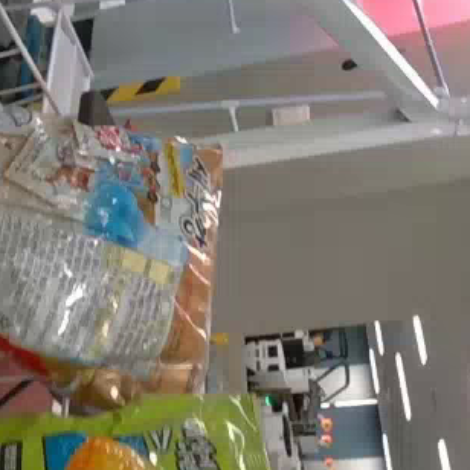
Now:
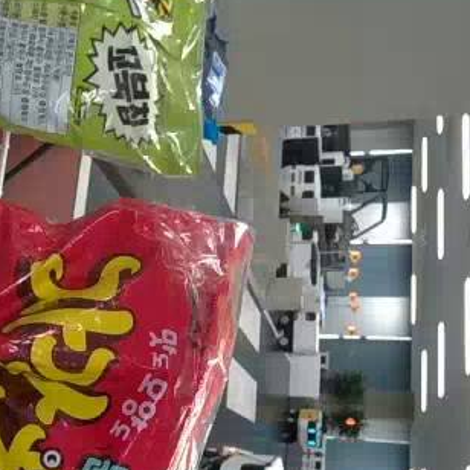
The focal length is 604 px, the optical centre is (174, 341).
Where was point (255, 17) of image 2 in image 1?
[219, 245]
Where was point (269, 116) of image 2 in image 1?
[237, 324]
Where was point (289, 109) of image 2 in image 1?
[256, 317]
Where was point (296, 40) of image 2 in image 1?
[259, 261]
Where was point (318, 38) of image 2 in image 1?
[279, 260]
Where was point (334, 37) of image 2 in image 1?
[295, 258]
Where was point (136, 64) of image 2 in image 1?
out of view
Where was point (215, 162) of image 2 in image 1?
hidden
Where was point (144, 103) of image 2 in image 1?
out of view
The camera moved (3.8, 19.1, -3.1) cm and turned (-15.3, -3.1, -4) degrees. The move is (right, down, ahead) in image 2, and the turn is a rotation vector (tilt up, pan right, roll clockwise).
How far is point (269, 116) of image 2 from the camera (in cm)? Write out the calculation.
Match in image 1: (237, 324)
Lens distortion: small
Without the rotation = (237, 324) rotated by (15.3, 3.1, 4) degrees = (281, 163)
Shift in y = 163 − 116 = 47 px
Pixels from centre = 163 − 341 = -178 px
Depth = (focal length × move down − pixels from centre × move ahead) ÷ shift = (604 × 19.1 − (-178) × (-3.1)) ÷ 47 = (11536.4 − 551.8) ÷ 47 = 10984.6 ÷ 47 = 233.7 cm
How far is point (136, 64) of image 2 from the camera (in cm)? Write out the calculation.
Match in image 1: out of view, so can't triangulate
Estimated depth ≈ 27.3 cm
